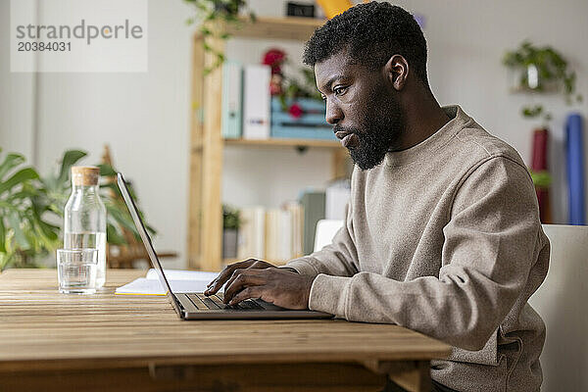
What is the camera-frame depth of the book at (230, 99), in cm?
311.9
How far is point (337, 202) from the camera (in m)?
2.922
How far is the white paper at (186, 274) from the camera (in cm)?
166.8
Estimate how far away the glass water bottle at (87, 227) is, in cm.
144.7
